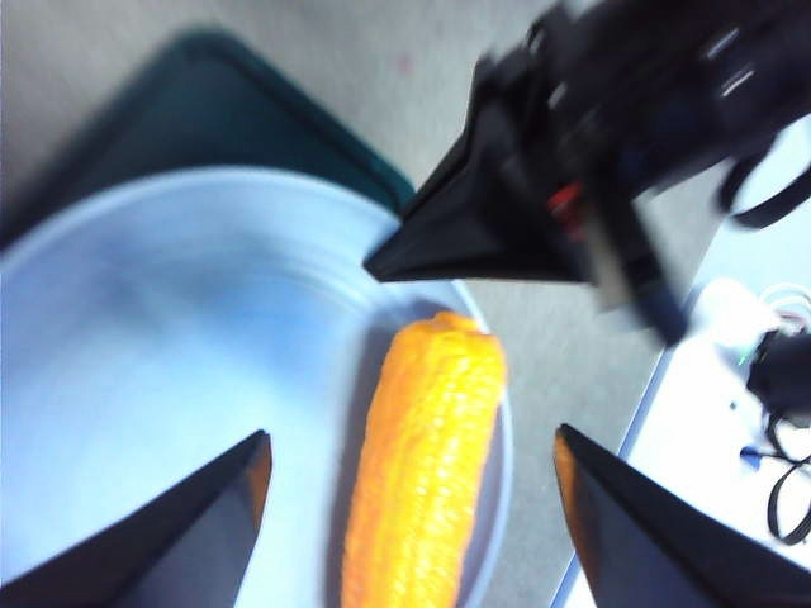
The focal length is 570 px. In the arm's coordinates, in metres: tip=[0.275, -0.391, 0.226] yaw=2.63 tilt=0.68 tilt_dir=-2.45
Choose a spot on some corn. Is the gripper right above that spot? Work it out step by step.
Corn: at (435, 404)
Spot straight below the gripper: (312, 457)
Gap right in the picture ≈ 0.034 m
Gap up in the picture ≈ 0.018 m
Picture right, in the arm's axes = (cos(yaw), sin(yaw)) = (cos(2.63), sin(2.63)) = (-0.872, 0.490)
Picture up, in the arm's axes = (-sin(yaw), cos(yaw)) = (-0.490, -0.872)
Move = gap right × picture right + gap up × picture up = 0.034 × (-0.872, 0.490) + 0.018 × (-0.490, -0.872) = (-0.038, 0.001) m
Goal = tip + move = (0.275, -0.391) + (-0.038, 0.001) = (0.237, -0.390) m
Length of the move = √((-0.038)² + 0.001²) = 0.038 m
Lined up (within 0.02 m)? 0.038 ≥ 0.02, so no
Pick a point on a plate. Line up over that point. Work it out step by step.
Plate: at (195, 309)
Spot straight below the gripper: (312, 457)
Gap right in the picture ≈ -0.060 m
Gap up in the picture ≈ 0.062 m
Picture right, in the arm's axes = (cos(yaw), sin(yaw)) = (cos(2.63), sin(2.63)) = (-0.872, 0.490)
Picture up, in the arm's axes = (-sin(yaw), cos(yaw)) = (-0.490, -0.872)
Move = gap right × picture right + gap up × picture up = -0.060 × (-0.872, 0.490) + 0.062 × (-0.490, -0.872) = (0.022, -0.083) m
Goal = tip + move = (0.275, -0.391) + (0.022, -0.083) = (0.297, -0.474) m
Length of the move = √(0.022² + (-0.083)²) = 0.086 m
Lined up already (within 0.02 m)? 0.086 ≥ 0.02, so no
